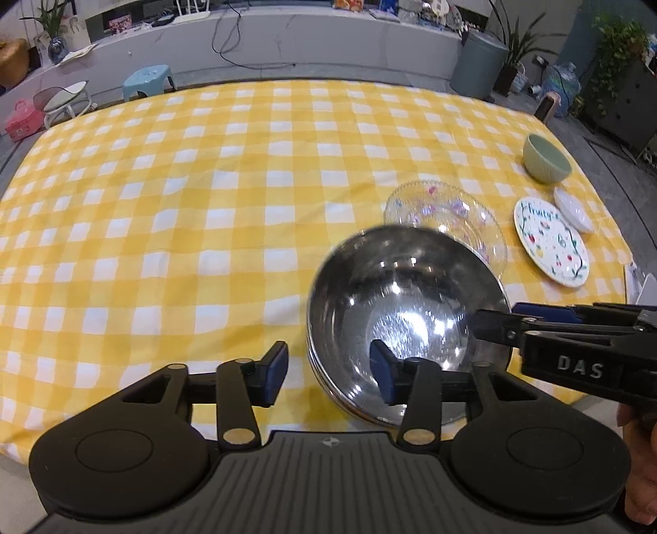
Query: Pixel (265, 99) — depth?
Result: About 431 millimetres
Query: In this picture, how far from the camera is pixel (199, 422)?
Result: About 204 millimetres
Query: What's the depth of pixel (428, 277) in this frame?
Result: About 194 millimetres
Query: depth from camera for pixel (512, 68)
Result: About 1404 millimetres
